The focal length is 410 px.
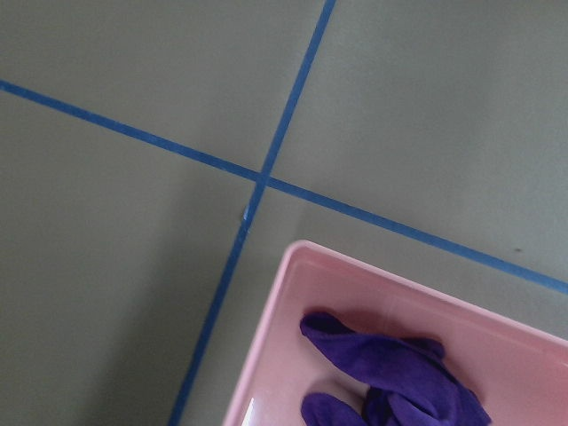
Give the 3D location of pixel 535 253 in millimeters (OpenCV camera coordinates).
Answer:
(240, 40, 393)

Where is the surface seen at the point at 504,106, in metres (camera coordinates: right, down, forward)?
(0.221, -0.106, 0.413)

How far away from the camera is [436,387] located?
1.066ft

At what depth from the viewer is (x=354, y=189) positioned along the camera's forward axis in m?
0.403

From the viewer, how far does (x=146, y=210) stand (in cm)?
40.0

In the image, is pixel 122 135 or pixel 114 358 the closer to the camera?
pixel 114 358

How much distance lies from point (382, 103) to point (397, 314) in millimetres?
208

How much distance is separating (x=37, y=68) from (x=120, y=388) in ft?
1.079

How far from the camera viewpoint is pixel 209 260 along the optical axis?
0.394 m

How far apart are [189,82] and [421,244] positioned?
0.923 feet

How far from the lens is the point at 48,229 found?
0.398 meters

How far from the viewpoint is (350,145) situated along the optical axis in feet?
1.340

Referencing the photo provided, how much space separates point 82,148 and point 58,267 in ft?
0.389

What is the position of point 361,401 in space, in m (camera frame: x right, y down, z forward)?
(0.070, 0.173, 0.374)

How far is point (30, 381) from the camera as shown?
380mm

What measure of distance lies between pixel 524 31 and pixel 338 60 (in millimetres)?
196

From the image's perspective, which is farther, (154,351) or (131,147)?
(131,147)

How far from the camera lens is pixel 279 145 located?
0.409 m

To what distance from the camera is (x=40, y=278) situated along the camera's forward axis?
1.286 ft

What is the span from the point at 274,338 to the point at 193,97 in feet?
0.822

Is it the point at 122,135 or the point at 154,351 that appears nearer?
the point at 154,351
